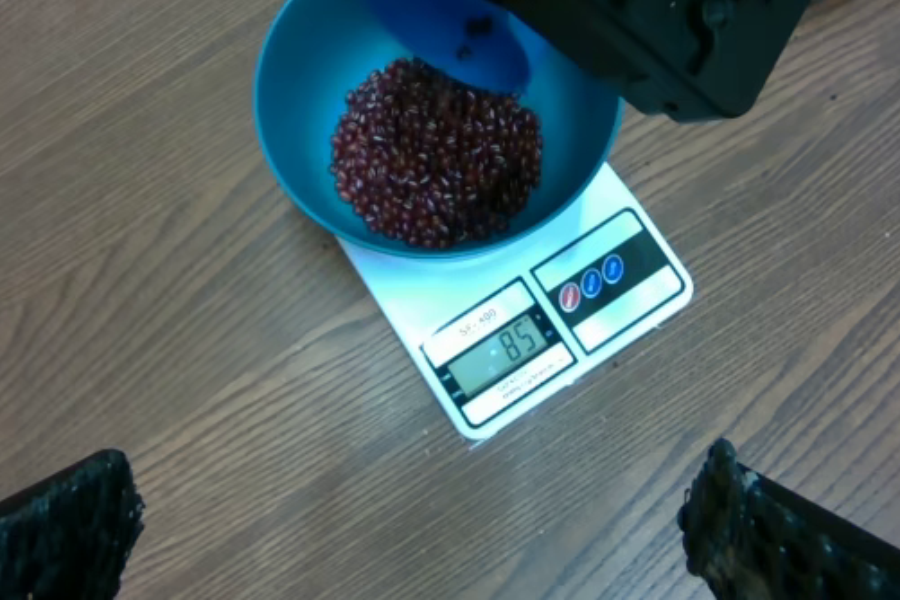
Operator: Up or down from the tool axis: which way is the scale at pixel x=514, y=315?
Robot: down
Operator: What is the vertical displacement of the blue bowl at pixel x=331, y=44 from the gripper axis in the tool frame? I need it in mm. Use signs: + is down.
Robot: -48
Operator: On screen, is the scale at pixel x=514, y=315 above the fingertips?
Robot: yes
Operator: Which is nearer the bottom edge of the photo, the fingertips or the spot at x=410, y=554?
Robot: the spot at x=410, y=554
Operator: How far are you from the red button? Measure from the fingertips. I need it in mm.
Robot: 240
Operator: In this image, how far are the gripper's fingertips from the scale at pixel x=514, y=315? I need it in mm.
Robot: 229
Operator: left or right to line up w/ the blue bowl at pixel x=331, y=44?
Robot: left
